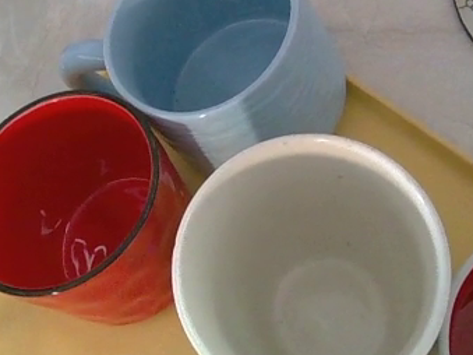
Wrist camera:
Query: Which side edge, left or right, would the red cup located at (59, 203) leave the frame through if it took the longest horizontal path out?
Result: right
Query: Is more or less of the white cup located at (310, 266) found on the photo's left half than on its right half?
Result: less
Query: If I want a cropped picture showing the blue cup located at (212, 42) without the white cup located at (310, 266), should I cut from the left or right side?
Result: right
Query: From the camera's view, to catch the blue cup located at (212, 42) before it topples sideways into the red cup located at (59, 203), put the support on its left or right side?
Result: left
